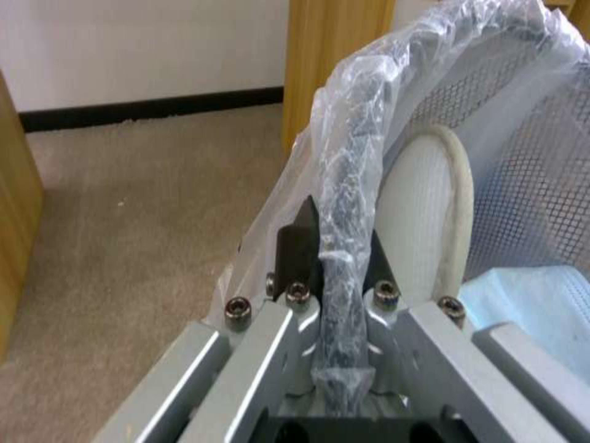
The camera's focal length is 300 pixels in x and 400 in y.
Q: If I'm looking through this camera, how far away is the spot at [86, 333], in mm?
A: approx. 492 millimetres
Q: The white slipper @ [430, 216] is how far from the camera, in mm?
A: approx. 148 millimetres
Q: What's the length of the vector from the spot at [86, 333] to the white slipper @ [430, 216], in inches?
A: approx. 22.0 inches
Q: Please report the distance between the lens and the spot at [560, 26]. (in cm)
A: approx. 13.5 centimetres
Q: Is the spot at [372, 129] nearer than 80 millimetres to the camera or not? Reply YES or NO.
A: NO
